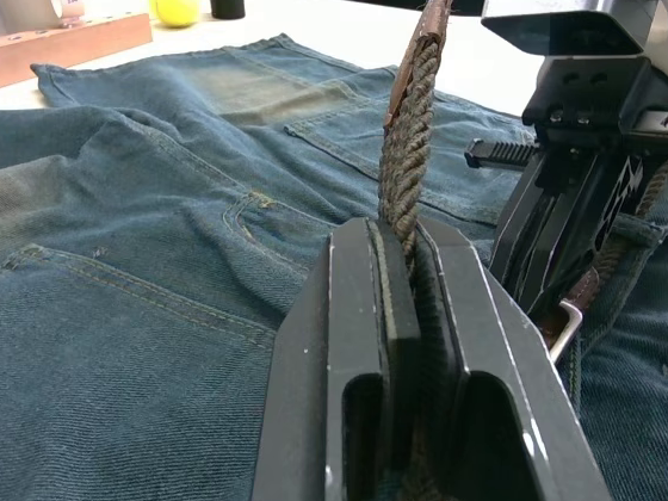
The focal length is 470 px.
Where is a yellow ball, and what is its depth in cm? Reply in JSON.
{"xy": [174, 2], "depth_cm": 61.9}
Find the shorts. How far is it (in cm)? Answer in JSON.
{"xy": [156, 257], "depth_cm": 22.4}
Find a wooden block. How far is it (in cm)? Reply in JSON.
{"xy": [62, 48], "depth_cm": 48.0}
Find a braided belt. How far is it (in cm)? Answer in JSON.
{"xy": [408, 147], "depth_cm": 9.0}
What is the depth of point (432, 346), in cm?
6.3
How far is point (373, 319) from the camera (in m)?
0.062
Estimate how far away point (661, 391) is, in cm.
16.4
